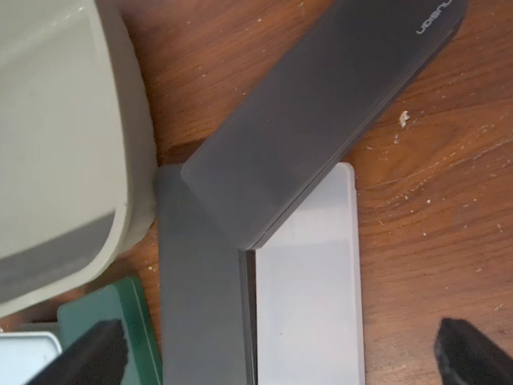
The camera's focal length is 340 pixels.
Taking the frosted case located at (310, 316) as the fixed target, in which direction, right or left, must the dark grey case located at (201, 316) travel within the frame?
=> right
Moving forward 8 cm, would the gripper's fingertips go farther than the dark grey case located at (201, 316)? Reply YES or NO.
=> NO
